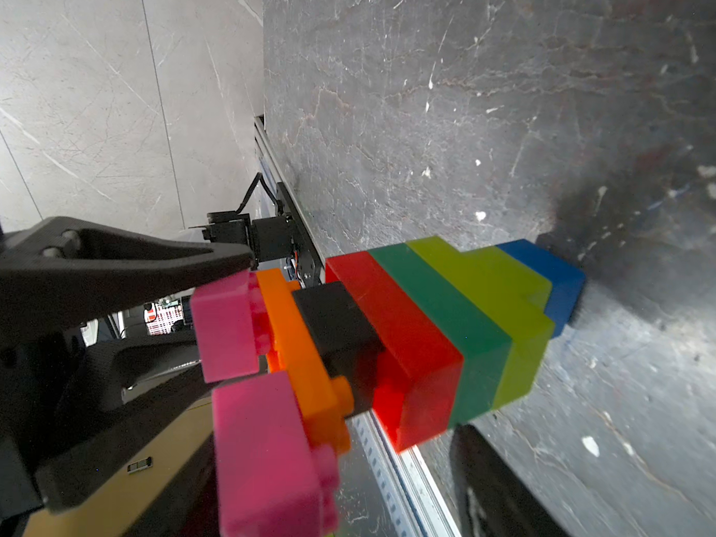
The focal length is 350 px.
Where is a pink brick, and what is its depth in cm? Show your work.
Pixel: (277, 479)
Edges: (216, 465), (336, 458)
Size in the image = sqrt((336 - 216)^2 + (465 - 458)^2) = 120 px
Real size: about 2.5 cm
Depth = focal length * real size / size in the image = 350 * 2.5 / 120 = 7.3 cm
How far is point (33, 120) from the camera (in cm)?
59.1
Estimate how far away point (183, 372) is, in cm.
14.0
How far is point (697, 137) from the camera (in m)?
0.111
